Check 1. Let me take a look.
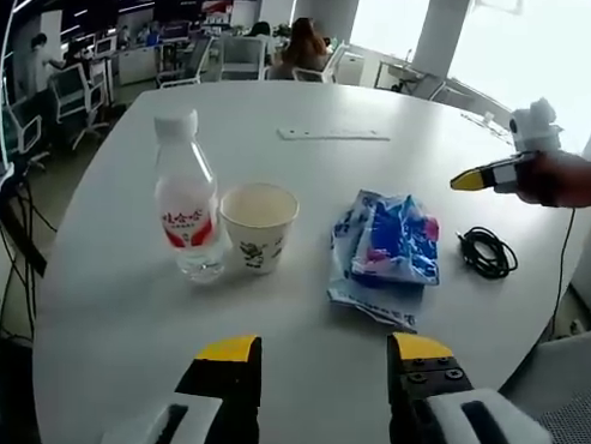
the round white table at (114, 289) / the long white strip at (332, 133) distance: 53cm.
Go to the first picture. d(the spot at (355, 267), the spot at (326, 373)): 12cm.
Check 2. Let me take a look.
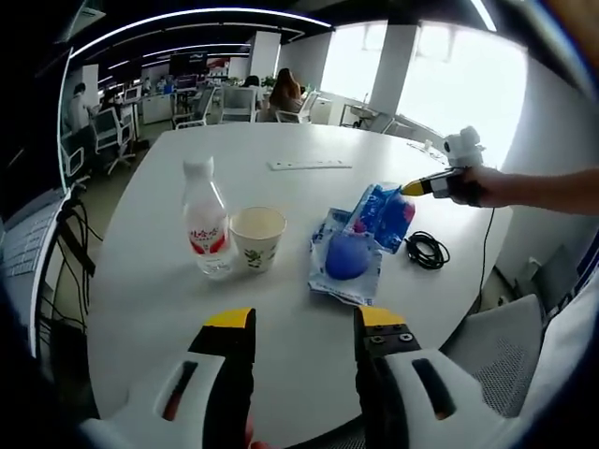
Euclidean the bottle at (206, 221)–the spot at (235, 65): 627cm.
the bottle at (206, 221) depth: 19cm.
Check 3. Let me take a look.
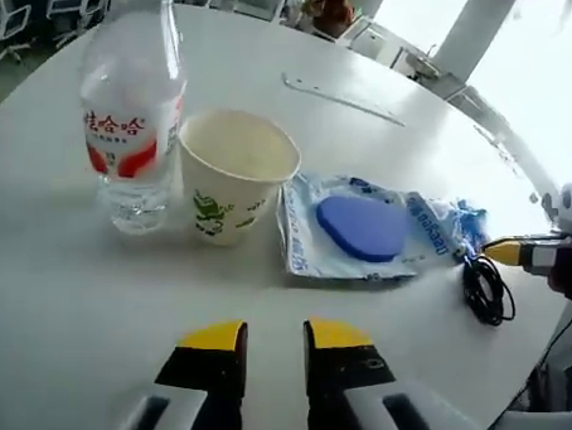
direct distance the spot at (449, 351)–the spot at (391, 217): 16cm.
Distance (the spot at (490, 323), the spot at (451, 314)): 9cm.
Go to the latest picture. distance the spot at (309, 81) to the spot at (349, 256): 38cm.
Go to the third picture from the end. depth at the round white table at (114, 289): 23cm.
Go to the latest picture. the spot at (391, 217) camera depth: 27cm.
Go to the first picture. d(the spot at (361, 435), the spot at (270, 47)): 278cm.
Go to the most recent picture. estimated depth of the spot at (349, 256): 23cm.
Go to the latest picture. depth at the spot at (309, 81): 47cm.
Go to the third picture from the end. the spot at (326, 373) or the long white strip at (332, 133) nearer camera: The spot at (326, 373).
